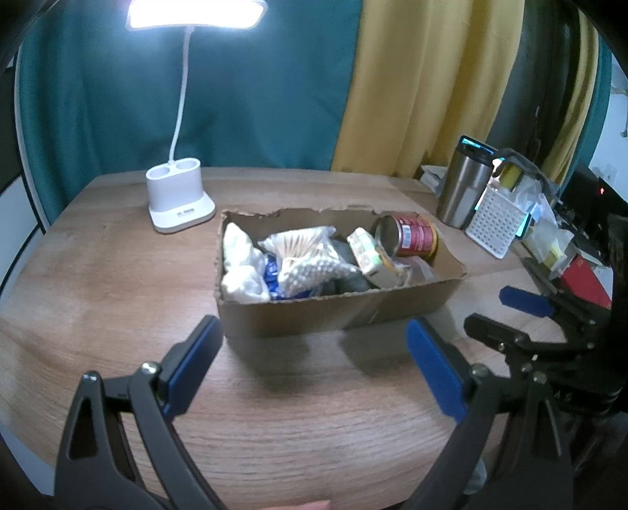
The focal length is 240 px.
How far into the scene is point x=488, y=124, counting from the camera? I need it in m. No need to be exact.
0.45 m, roughly.
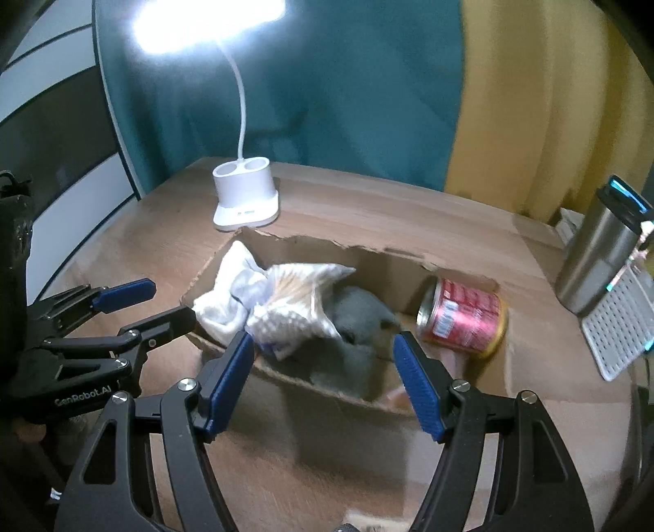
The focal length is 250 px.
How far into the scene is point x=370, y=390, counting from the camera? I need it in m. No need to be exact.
0.17 m, roughly.
